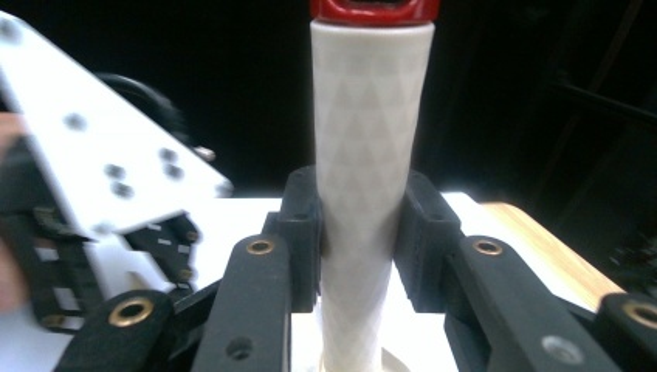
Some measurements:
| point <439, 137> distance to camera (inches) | 48 |
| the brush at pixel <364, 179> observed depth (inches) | 3 |
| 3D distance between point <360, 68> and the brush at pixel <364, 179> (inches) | 1 |
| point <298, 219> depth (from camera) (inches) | 3 |
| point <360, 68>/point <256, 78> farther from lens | point <256, 78> |
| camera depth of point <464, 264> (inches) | 3 |
